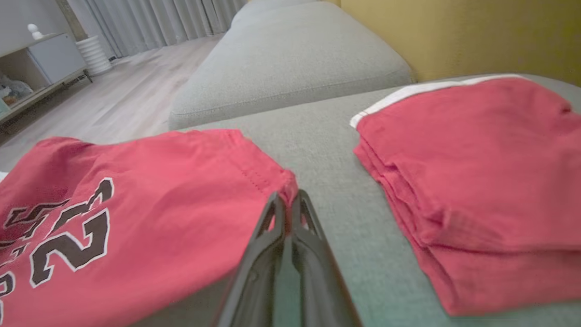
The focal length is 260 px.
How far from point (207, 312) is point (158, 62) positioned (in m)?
3.007

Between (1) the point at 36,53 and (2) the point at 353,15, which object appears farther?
(1) the point at 36,53

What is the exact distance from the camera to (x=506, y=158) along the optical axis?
0.543 feet

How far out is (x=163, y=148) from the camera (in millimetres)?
250

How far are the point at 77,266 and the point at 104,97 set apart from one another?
235.4 centimetres

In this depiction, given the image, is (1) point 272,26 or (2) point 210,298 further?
(1) point 272,26

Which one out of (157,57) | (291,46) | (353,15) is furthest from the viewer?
(157,57)

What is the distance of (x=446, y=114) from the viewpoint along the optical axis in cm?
20.2

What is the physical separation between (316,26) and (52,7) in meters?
3.258

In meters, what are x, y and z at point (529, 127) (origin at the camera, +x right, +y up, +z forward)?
(0.172, 0.026, 0.183)

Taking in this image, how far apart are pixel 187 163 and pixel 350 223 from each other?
147mm

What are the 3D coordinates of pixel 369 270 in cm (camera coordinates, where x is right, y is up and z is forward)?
(5.0, -6.7, 15.7)

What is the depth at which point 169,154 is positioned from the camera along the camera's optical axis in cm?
24.1

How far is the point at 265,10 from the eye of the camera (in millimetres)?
1449

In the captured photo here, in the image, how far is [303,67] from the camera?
560 mm

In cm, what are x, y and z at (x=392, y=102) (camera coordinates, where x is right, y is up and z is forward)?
(9.0, 5.4, 23.0)

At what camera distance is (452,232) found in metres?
0.146

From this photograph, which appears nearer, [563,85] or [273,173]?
[273,173]

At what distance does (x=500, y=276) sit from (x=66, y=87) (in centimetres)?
352.7

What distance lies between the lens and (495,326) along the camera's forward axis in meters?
0.124

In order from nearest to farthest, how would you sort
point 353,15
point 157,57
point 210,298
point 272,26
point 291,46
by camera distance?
point 210,298, point 291,46, point 272,26, point 353,15, point 157,57

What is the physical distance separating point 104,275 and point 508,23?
611 millimetres

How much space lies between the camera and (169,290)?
128mm
